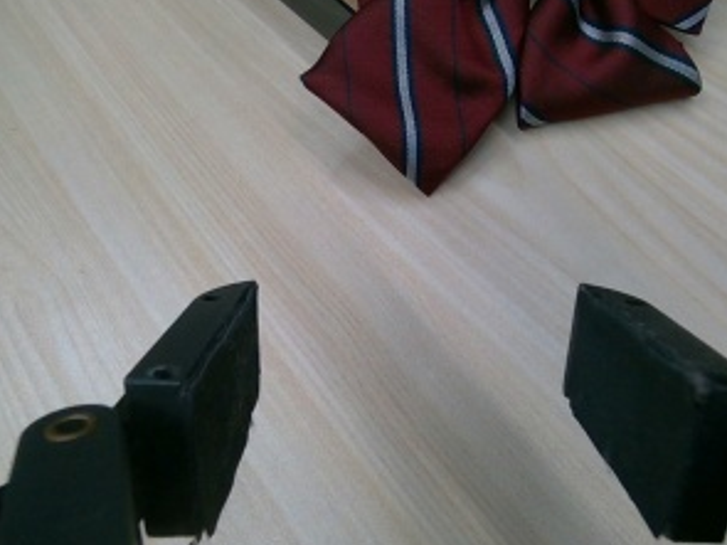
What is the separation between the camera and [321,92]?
0.602ft

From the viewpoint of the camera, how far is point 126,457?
2.48 inches

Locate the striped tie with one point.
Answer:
(506, 57)

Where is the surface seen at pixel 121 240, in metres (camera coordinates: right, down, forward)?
(-0.092, -0.012, 0.204)

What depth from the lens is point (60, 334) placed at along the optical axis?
0.193m

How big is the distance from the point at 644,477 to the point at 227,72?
0.699ft

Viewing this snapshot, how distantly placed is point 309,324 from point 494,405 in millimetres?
66

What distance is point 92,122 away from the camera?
22.7cm

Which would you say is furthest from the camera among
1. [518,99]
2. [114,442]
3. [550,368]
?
[518,99]

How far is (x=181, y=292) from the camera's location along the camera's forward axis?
0.193 metres

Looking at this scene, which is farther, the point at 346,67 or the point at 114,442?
the point at 346,67

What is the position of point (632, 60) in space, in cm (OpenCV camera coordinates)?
(9.1, -7.2, 18.3)

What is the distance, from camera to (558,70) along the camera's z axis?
186 mm

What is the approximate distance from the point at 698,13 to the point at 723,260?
0.089 m

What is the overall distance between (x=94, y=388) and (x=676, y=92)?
0.230 metres

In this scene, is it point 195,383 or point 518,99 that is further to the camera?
point 518,99

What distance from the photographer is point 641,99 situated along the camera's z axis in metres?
0.192

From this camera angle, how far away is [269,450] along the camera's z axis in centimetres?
17.0
